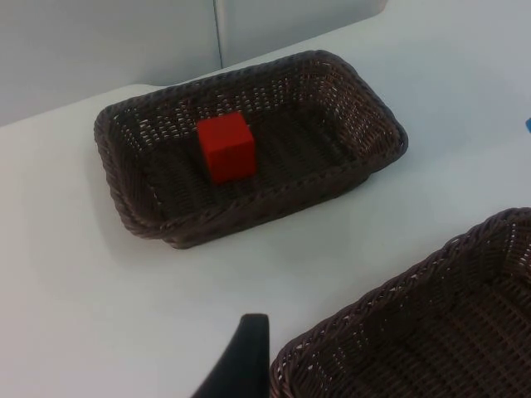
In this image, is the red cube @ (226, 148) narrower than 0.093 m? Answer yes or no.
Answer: yes
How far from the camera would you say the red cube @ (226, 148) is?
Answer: 507 mm
